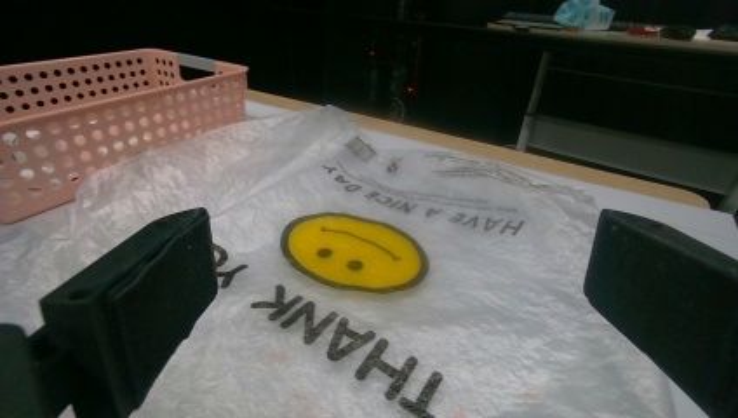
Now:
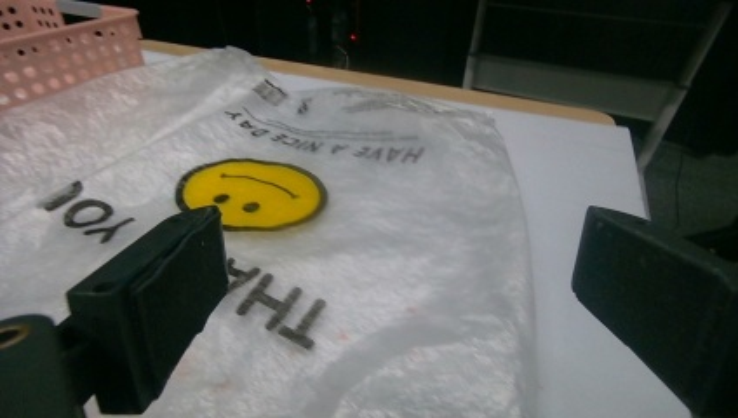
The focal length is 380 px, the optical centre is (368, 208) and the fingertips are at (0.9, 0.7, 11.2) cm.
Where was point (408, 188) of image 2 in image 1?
[509, 262]
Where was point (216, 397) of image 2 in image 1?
out of view
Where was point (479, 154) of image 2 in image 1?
[584, 234]
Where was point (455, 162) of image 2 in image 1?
[558, 240]
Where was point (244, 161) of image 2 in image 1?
[342, 215]
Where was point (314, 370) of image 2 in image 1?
out of view
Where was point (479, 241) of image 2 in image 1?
[596, 328]
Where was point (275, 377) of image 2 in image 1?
out of view
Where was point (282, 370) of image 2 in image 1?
out of view
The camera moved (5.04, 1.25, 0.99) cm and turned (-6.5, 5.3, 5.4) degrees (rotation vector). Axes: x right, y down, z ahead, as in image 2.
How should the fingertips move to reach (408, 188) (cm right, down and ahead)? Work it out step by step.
Same point in image 1: (509, 262)
Lens distortion: small
With the camera's turn undone = (509, 262) rotated by (6.5, -5.3, -5.4) degrees = (472, 206)
Shift in x = 472 - 408 = 64 px
Pixels from centre = 472 - 368 = 104 px
Depth = (focal length × move right - pixels from centre × move ahead) / shift = (380 × 5.04 - 104 × 0.99) / 64 = (1915.2 - 102.96) / 64 = 1812.24 / 64 = 28.3 cm
Right of the camera = (x - centre x) × depth / focal length = (408 - 368) × 28.3 / 380 = 3.0 cm
Down from the camera = (y - centre y) × depth / focal length = (188 - 208) × 28.3 / 380 = -1.5 cm
Offset = (right, down, depth) - fingertips = (3.0, -1.5, 28.3) - (0.9, 0.7, 11.2) = (2.1, -2.2, 17.1) cm
Between the fingers? no
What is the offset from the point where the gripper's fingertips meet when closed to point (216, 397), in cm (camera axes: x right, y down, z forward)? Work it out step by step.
Same point in image 1: out of view, so can't triangulate
Depth ≈ 16.3 cm
Right of the camera = (x - centre x) × depth / focal length = (216 - 368) × 16.3 / 380 = -6.5 cm
Down from the camera = (y - centre y) × depth / focal length = (397 - 208) × 16.3 / 380 = 8.1 cm
Offset = (right, down, depth) - fingertips = (-6.5, 8.1, 16.3) - (0.9, 0.7, 11.2) = (-7.4, 7.4, 5.1) cm
Between the fingers? no
